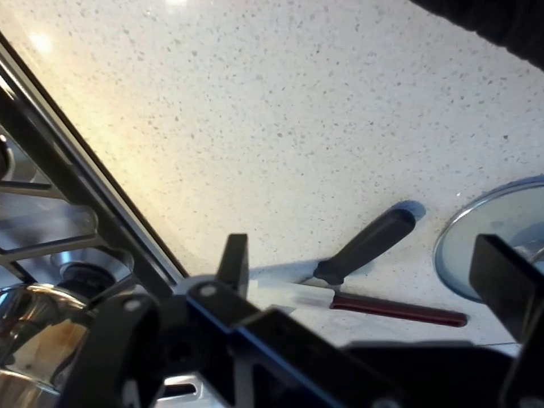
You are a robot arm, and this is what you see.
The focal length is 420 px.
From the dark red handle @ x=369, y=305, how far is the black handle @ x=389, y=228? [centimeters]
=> approx. 13.5 centimeters
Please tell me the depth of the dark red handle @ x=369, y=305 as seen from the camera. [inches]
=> approx. 18.8 inches
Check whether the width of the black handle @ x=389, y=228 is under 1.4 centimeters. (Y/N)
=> N
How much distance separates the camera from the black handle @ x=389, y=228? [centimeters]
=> approx. 37.9 centimeters
